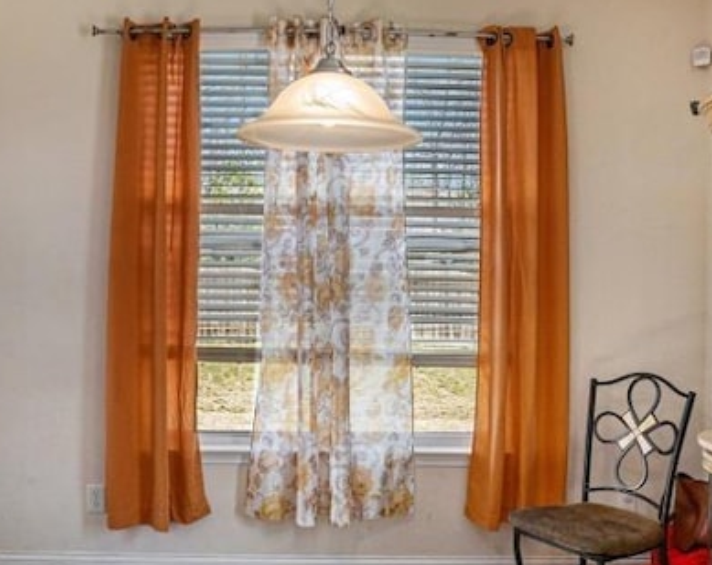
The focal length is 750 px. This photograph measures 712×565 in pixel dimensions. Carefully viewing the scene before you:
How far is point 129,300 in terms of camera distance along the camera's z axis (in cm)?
324

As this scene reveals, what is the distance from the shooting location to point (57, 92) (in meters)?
3.31

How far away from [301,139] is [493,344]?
1.57 metres

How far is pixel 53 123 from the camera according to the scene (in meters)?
3.32

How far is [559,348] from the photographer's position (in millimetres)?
3341

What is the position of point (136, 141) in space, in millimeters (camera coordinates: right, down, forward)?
(-967, -620, 3230)

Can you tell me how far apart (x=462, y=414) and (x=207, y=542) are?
4.26 ft

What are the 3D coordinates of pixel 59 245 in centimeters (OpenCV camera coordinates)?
(-134, -17, 333)

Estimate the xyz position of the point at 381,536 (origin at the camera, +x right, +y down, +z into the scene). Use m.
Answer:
(0.11, 1.15, 3.45)

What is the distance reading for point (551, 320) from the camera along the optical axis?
334 centimetres

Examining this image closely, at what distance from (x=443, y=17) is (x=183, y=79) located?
121 centimetres

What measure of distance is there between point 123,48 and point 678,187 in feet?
8.51

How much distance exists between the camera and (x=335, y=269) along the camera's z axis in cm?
329

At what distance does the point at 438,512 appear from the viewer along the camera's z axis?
3455mm

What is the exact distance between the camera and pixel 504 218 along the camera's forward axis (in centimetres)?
330

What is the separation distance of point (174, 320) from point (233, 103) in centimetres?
102

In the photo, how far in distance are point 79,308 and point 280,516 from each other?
130cm

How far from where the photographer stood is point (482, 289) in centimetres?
333
